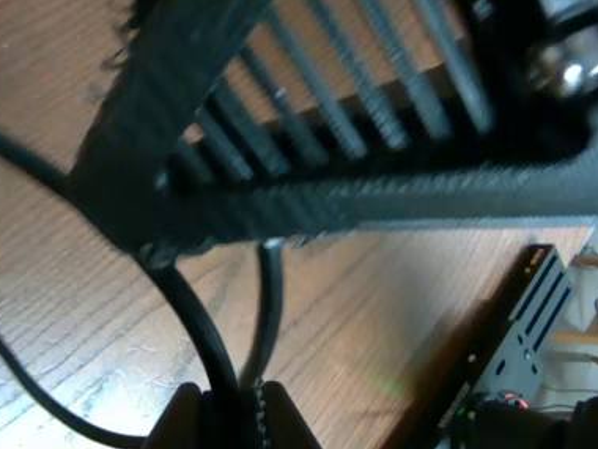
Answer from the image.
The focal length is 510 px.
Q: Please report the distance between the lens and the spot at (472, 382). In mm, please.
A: about 422 mm
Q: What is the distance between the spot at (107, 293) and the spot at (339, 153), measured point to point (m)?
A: about 0.225 m
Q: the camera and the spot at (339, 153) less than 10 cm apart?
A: yes
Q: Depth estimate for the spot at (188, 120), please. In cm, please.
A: about 6.0 cm
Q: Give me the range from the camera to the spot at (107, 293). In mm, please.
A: about 258 mm
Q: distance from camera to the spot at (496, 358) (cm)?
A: about 43.7 cm
